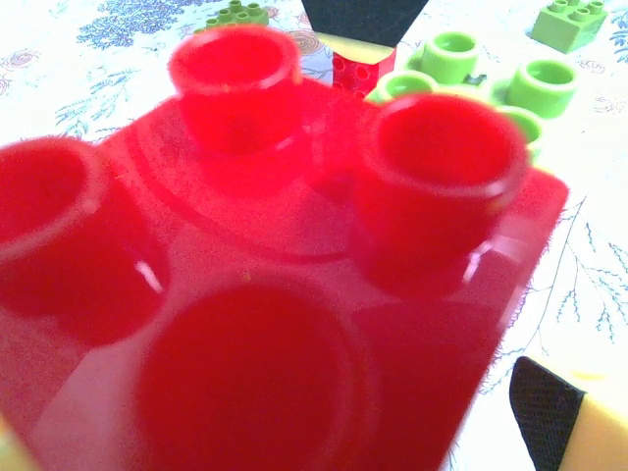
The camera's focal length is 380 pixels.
(1) Pretend the robot grabs the green brick at 567,25 and brings it to the red block at 358,78. Does the gripper carry it left or right in the frame?
A) left
B) right
Solution: A
(2) For the gripper to move toward the red block at 358,78, is the correct image-space direction up or down?
A) up
B) down
Solution: A
(3) With a forward move of 10 cm, do the fingertips end up short of where they'd be level with the red block at 358,78?
A) Yes
B) No
Solution: A
(4) Would the fingertips undershoot the green brick at 567,25 if the gripper advanced 9 cm?
A) No
B) Yes
Solution: B
